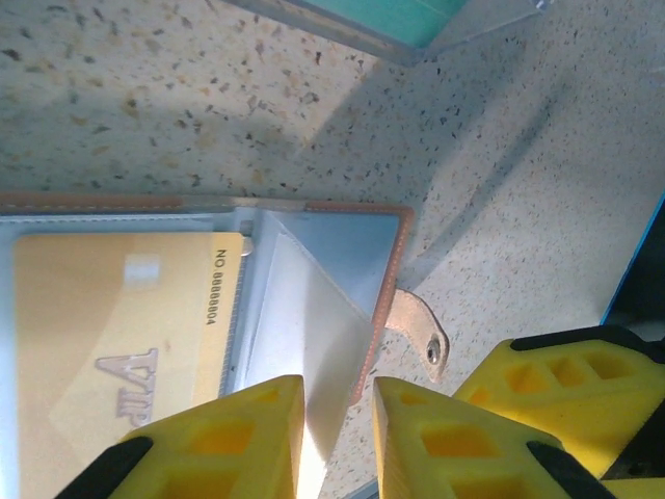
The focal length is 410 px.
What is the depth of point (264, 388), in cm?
8.1
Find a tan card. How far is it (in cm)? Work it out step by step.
Pixel: (123, 314)
Opposite edges: (17, 367), (222, 362)
Span in pixels = √((222 - 17)² + (367 - 362)²) = 205 px
Physical span ≈ 5.4 cm
Depth = focal length · physical span / span in pixels = 410 · 5.4 / 205 = 10.8 cm
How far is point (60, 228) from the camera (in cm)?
8.9
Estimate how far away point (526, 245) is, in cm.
28.4
